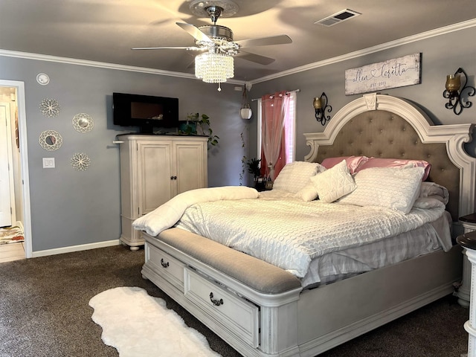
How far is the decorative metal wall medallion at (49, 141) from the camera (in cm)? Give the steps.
Opposite edges: (38, 140), (62, 140)
Physical size ~ 28.0 cm
Size in pixels = 62 - 38 = 24 px
Focal length ~ 360 px
Distance from the camera = focal length * physical size / size in pixels = 360 * 28.0 / 24 = 420.0 cm
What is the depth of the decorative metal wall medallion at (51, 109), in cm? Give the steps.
Opposite edges: (39, 108), (60, 108)
Physical size ~ 24.4 cm
Size in pixels = 60 - 39 = 21 px
Distance from the camera = focal length * physical size / size in pixels = 360 * 24.4 / 21 = 418.3 cm
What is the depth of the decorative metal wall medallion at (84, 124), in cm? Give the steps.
Opposite edges: (72, 123), (94, 123)
Physical size ~ 26.8 cm
Size in pixels = 94 - 72 = 22 px
Distance from the camera = focal length * physical size / size in pixels = 360 * 26.8 / 22 = 438.5 cm
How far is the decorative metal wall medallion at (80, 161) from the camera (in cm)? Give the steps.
Opposite edges: (71, 161), (90, 161)
Physical size ~ 23.7 cm
Size in pixels = 90 - 71 = 19 px
Distance from the camera = focal length * physical size / size in pixels = 360 * 23.7 / 19 = 449.1 cm
